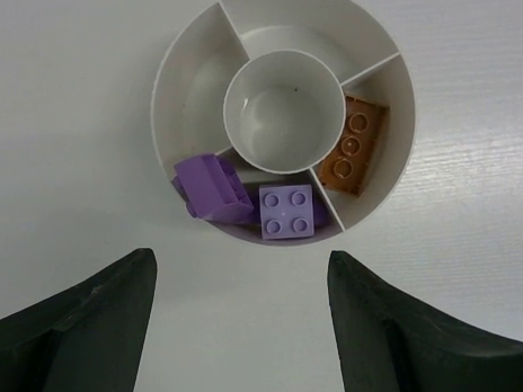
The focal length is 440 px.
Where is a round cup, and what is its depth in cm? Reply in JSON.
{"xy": [284, 107], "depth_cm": 30.8}
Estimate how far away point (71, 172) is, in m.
0.34
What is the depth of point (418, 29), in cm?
32.2
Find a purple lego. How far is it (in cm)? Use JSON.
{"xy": [287, 206], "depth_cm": 25.8}
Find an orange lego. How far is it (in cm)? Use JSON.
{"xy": [342, 170], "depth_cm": 29.8}
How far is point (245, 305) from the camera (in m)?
0.35
